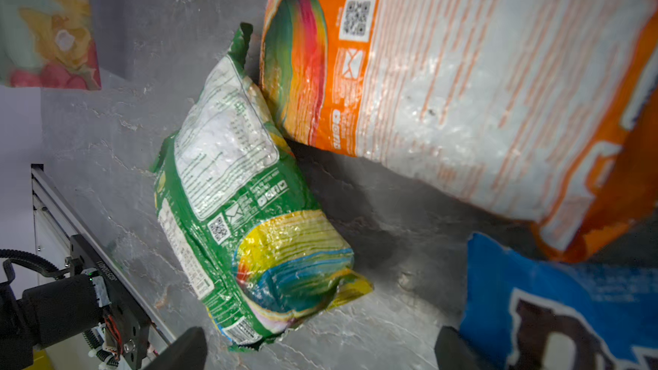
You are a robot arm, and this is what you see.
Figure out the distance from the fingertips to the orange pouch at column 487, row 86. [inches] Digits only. 3.7
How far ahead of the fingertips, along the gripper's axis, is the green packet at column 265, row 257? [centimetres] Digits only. 3.1
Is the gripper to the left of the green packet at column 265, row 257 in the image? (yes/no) No.
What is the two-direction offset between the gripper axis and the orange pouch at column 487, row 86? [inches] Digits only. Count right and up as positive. (1.7, 3.3)
